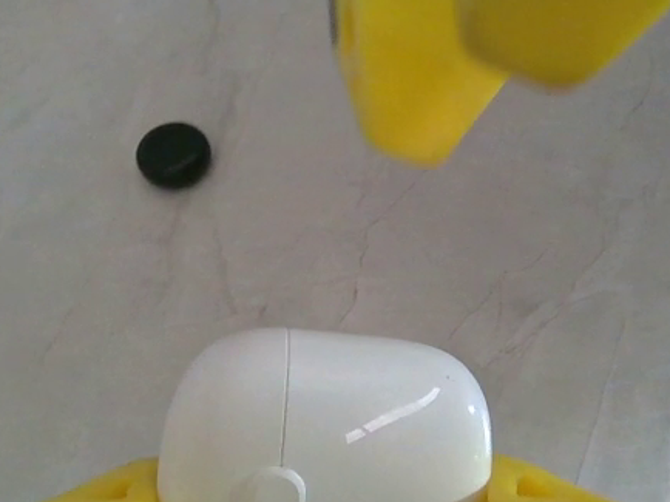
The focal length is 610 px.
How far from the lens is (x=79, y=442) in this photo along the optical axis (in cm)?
31.1

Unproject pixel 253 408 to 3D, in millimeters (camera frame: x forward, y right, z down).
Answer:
(72, -10, 19)

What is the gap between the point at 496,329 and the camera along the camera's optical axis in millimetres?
339

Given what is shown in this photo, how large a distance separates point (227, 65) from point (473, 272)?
0.246 meters

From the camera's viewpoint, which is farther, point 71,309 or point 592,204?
point 592,204

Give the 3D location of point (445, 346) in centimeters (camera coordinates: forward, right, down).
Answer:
(33.5, 6.1, 5.3)

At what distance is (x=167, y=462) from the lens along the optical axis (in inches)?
2.93

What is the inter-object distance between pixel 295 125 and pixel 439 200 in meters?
0.115

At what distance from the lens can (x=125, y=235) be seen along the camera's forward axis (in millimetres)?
382

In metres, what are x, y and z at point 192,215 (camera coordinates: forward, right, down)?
(0.388, -0.092, -0.023)

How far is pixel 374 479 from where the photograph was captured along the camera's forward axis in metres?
0.071

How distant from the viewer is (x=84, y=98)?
450 millimetres

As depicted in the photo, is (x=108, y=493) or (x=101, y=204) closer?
(x=108, y=493)

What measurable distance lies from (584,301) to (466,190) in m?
0.099

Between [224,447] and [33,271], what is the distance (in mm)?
346

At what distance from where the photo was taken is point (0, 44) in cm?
48.8

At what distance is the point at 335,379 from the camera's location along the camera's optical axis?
7.5 centimetres

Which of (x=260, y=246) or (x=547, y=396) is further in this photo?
(x=260, y=246)

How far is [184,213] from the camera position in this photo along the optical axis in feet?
1.277

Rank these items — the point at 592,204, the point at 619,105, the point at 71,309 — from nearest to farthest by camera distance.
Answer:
the point at 71,309 → the point at 592,204 → the point at 619,105

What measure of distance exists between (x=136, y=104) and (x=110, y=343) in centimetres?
19.2

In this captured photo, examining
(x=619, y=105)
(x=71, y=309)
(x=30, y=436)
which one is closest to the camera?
(x=30, y=436)

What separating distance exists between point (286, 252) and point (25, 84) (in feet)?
0.856
